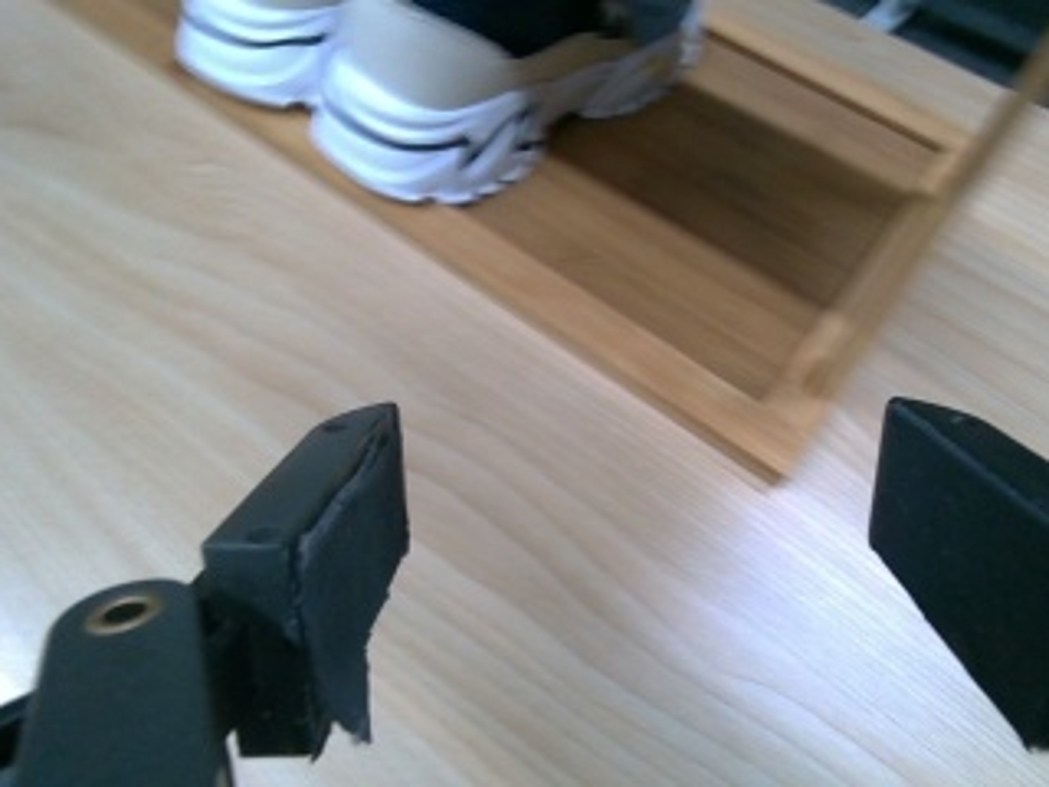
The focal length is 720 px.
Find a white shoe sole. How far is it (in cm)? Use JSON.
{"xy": [424, 155], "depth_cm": 27.9}
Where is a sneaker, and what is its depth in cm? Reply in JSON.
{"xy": [457, 73], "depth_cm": 26.4}
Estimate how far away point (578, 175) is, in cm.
31.9
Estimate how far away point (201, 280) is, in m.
0.272
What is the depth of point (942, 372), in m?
0.283
